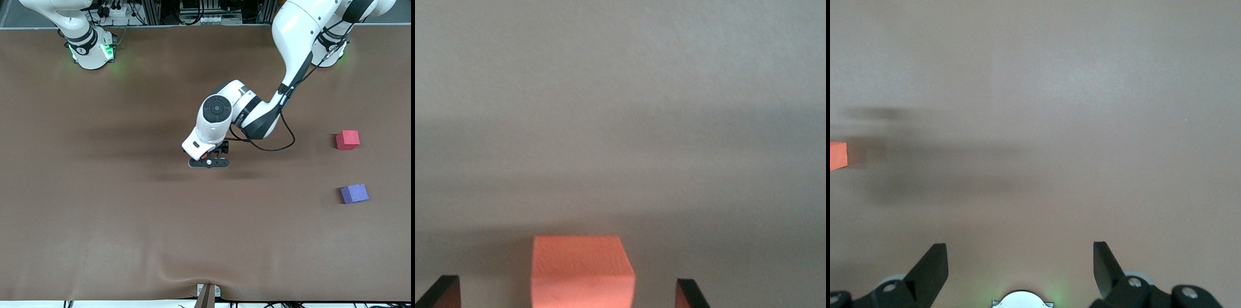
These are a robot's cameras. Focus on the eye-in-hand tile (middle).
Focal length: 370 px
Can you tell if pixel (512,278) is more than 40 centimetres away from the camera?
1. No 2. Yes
1.
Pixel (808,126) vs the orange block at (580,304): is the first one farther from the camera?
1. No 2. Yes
2.
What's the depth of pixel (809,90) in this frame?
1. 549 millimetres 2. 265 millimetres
2.
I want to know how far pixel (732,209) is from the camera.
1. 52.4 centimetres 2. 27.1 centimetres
2.
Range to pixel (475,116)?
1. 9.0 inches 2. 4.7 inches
1.
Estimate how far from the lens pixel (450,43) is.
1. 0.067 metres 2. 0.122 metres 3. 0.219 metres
3.
